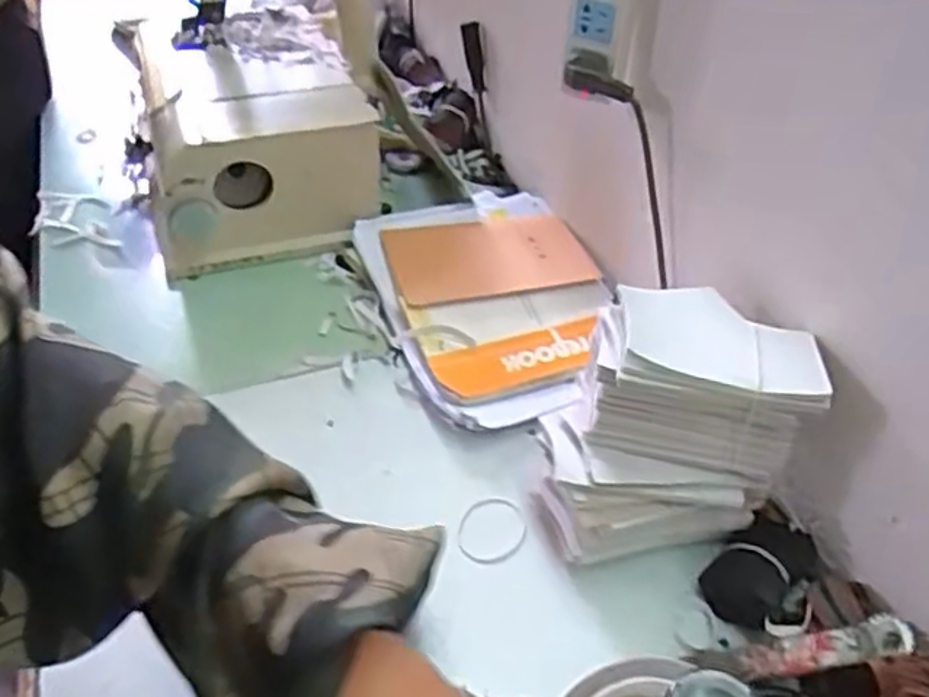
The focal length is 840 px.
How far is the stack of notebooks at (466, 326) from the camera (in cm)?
83.7
